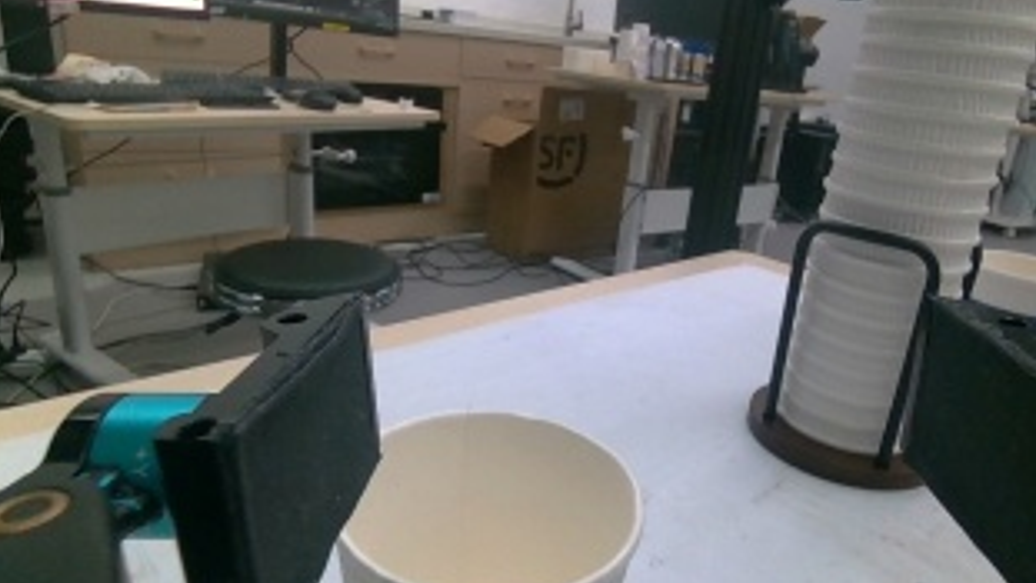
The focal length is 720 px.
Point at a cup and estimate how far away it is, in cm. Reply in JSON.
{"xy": [484, 548], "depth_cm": 21.5}
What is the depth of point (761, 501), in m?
0.349
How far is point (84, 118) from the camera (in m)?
1.114
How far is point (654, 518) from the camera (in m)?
0.326
